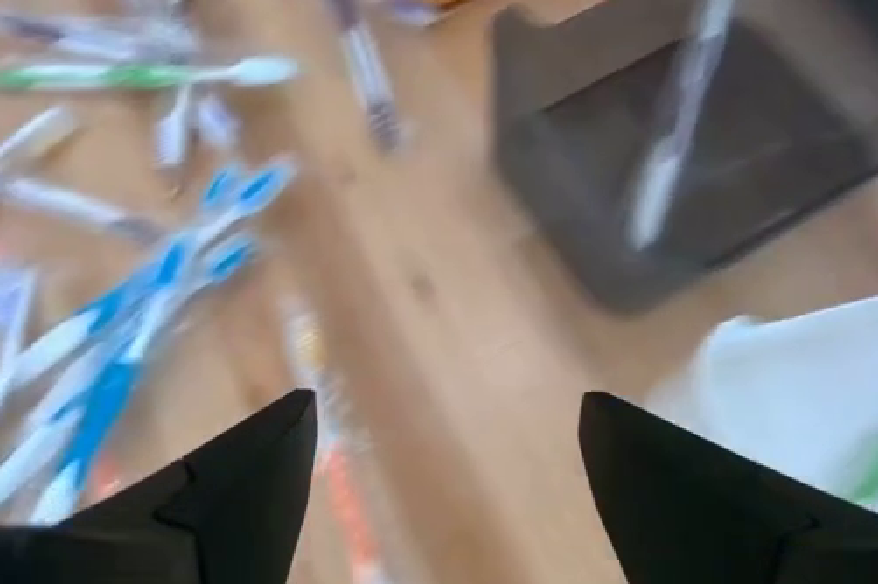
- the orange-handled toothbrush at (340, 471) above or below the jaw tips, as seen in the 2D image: Below.
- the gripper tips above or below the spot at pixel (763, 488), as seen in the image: Above.
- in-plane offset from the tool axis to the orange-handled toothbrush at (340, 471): 1.4 inches to the left, then 4.0 inches down.
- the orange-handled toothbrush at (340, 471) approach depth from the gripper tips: 4.8 inches.
